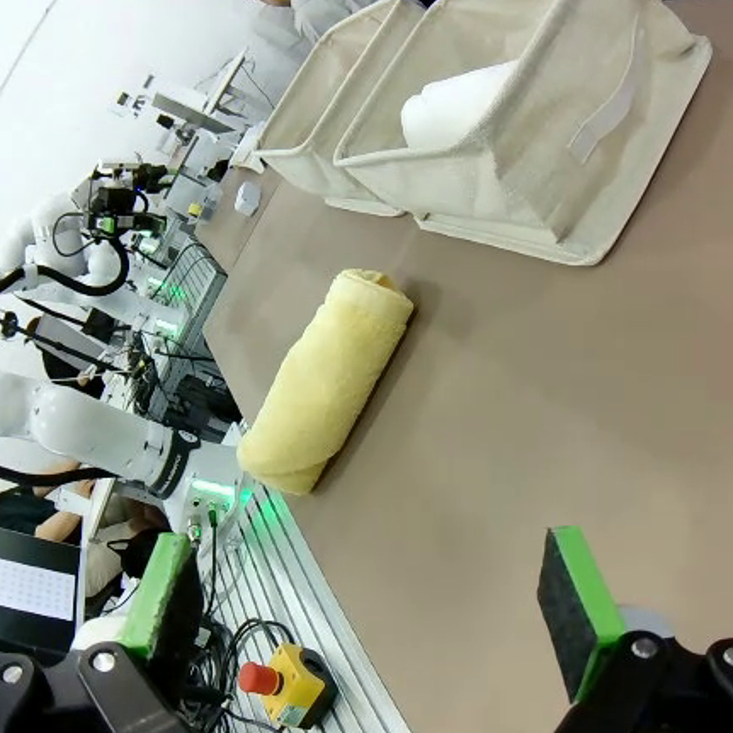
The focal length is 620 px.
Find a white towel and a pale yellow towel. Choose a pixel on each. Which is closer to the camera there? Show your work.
White towel: pixel (456, 106), depth ≈ 48.1 cm
Pale yellow towel: pixel (320, 381), depth ≈ 54.3 cm
Compare the depths: 48.1 < 54.3
Closer: white towel
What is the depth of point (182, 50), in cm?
400.1
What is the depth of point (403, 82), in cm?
57.3
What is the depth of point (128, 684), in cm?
8.4
